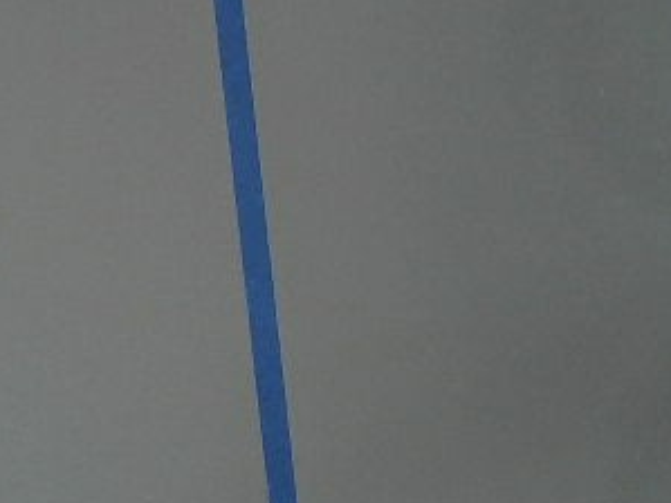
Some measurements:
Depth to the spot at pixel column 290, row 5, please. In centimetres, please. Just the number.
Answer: 36.0
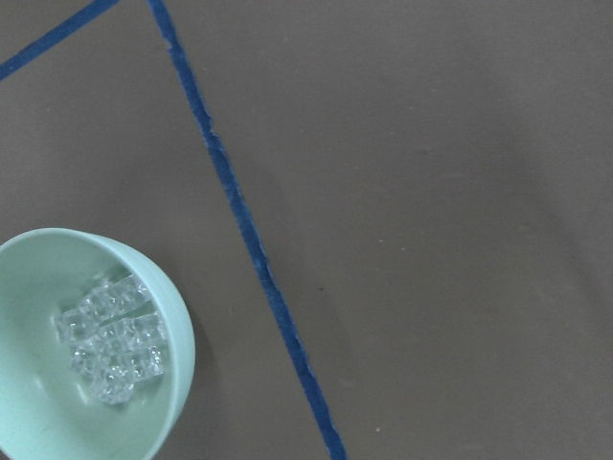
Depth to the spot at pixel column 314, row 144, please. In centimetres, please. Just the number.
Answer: 24.5
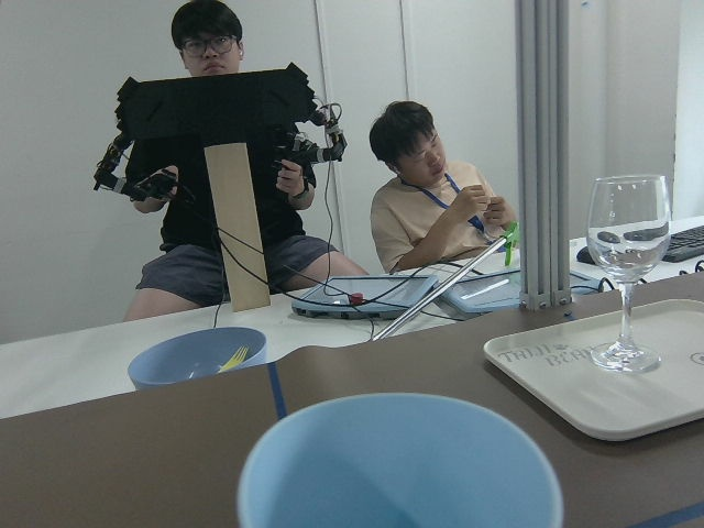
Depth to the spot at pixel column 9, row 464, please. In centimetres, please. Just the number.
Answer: 52.2
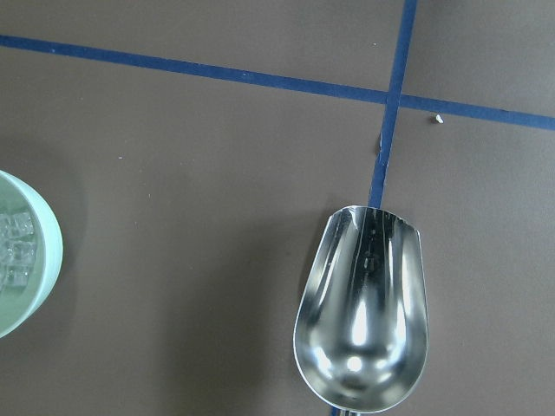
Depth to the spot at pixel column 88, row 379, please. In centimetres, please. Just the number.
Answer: 34.0
